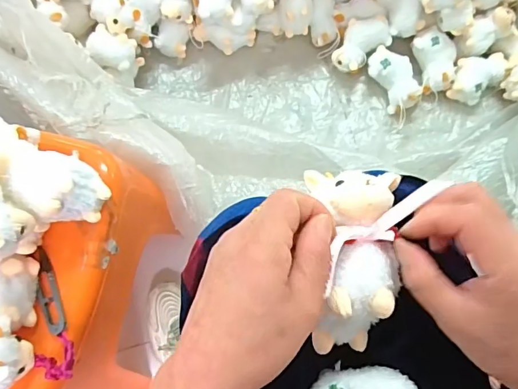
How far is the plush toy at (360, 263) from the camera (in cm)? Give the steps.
Opposite edges: (356, 170), (356, 350)
Real size ≈ 12.7 cm
Size in the image = 350 - 170 = 180 px
Focal length ≈ 450 px
Depth = focal length × real size / size in the image = 450 × 12.7 / 180 = 31.8 cm
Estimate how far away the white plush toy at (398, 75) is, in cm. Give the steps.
Opposite edges: (378, 46), (409, 107)
Real size ≈ 13.4 cm
Size in the image = √((409 - 378)² + (107 - 46)²) = 68 px
Depth = focal length × real size / size in the image = 450 × 13.4 / 68 = 88.7 cm
